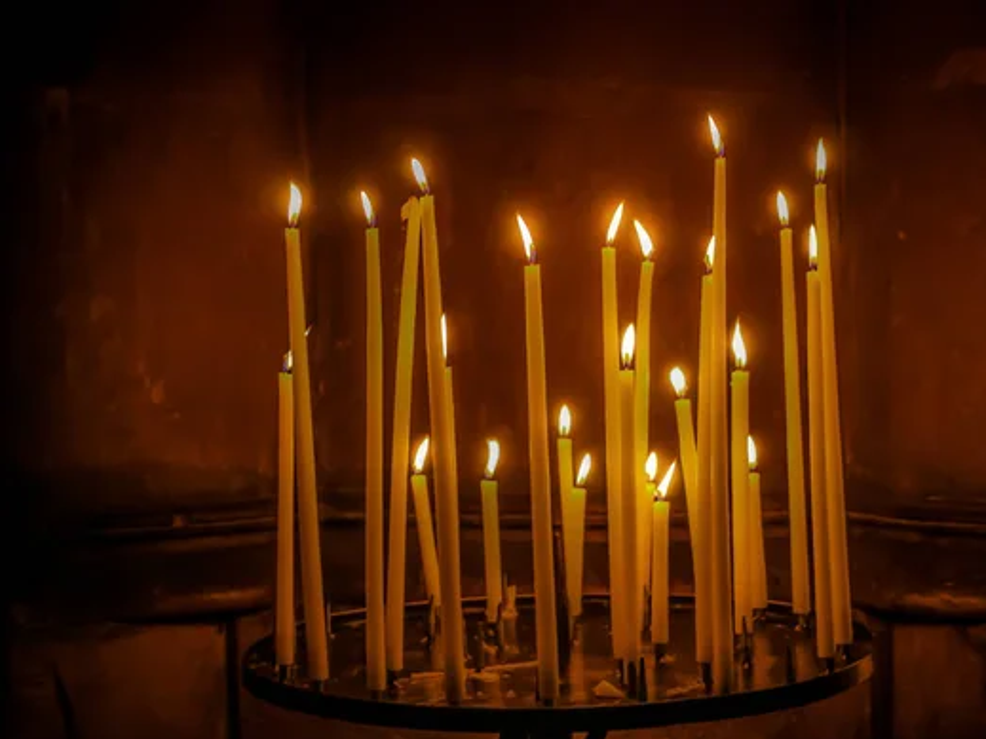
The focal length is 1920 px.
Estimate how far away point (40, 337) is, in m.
1.311
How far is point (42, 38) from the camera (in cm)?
132.2
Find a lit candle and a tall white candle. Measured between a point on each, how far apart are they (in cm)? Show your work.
Lit candle: pixel (720, 447), depth ≈ 96.1 cm
Tall white candle: pixel (304, 458), depth ≈ 98.6 cm
Offset in the image plane ≈ 21.2 cm
Depth offset = 98.6 − 96.1 = 2.5 cm
Distance = √(offset in the image plane² + depth offset²) = √(21.2² + 2.5²) = 21.3 cm
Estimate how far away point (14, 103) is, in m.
1.314
